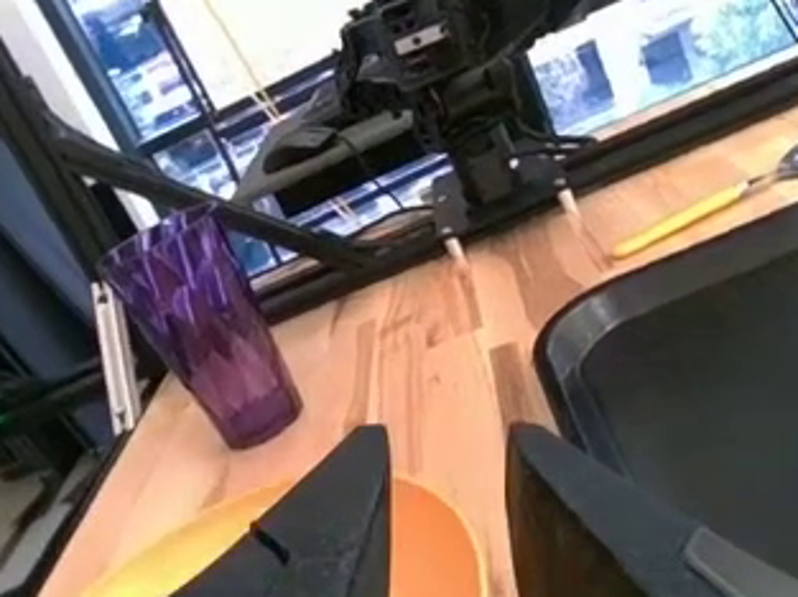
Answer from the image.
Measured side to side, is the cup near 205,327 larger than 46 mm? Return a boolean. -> true
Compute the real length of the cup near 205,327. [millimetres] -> 165
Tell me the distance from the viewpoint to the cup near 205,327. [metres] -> 0.546
